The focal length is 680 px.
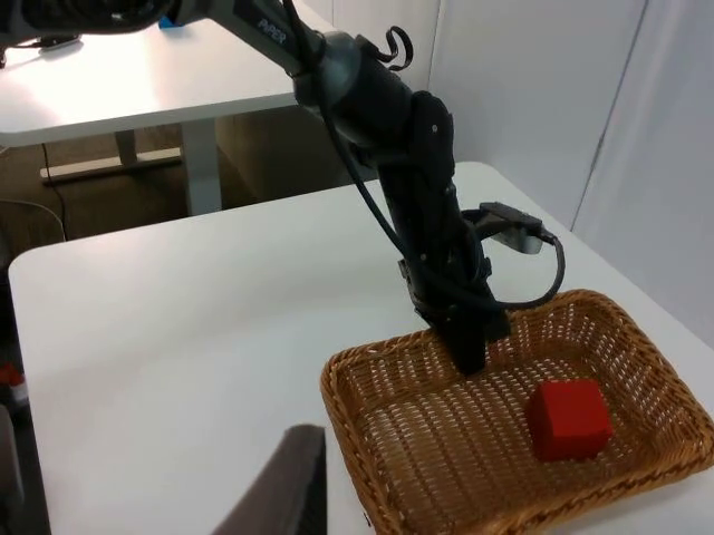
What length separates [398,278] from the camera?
82.7 cm

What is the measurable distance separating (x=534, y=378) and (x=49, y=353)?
48.9 centimetres

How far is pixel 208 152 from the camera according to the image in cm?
128.6

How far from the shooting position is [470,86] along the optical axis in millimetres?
1043

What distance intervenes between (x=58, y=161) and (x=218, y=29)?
122.4 centimetres

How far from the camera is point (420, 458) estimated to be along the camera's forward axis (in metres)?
0.606

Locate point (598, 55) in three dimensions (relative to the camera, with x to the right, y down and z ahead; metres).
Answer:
(0.285, -0.273, 0.806)

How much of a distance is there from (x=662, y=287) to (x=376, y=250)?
344 mm

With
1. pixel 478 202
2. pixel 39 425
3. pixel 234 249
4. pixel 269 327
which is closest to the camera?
pixel 39 425

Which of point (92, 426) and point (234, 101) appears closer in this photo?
point (92, 426)

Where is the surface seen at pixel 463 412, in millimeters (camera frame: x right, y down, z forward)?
(103, 120, 648)

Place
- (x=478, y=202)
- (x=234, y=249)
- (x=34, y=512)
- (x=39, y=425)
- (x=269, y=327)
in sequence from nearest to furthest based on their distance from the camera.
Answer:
(x=34, y=512) < (x=39, y=425) < (x=269, y=327) < (x=234, y=249) < (x=478, y=202)

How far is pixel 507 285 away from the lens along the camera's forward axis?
83.1 centimetres

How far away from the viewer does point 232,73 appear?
4.037ft

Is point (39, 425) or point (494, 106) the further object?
point (494, 106)

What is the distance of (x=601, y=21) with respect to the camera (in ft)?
2.588

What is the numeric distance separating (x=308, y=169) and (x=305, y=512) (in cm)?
171.7

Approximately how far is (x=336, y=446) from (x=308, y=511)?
0.563 m

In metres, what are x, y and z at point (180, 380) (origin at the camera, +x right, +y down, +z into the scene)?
(-0.175, 0.094, 0.678)

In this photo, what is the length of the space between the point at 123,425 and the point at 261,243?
308 millimetres

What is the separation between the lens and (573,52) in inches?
33.09

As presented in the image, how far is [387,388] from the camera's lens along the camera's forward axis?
639 millimetres
